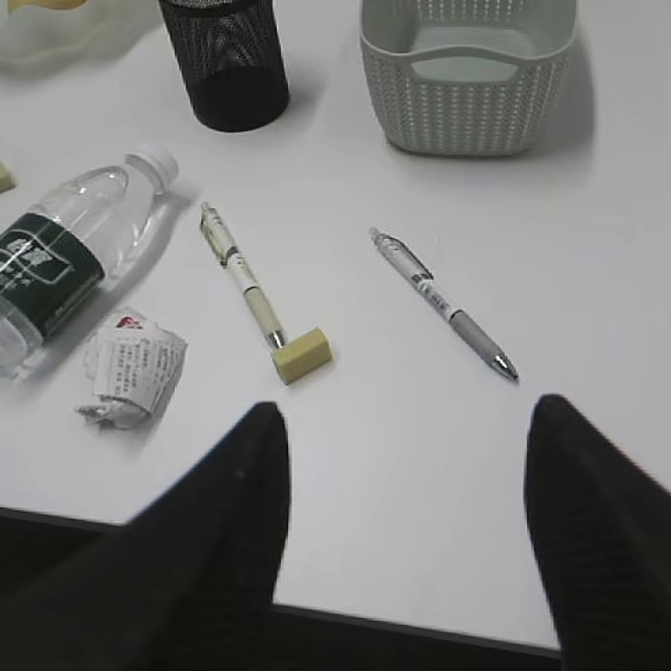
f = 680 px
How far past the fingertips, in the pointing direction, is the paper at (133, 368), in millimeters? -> Around 227 mm to go.
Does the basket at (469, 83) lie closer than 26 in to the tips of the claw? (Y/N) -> Y
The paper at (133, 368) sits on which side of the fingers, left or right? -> From what I can see, left.
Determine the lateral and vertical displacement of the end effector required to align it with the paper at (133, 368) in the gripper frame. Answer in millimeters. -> It's 144 mm left and 108 mm down.
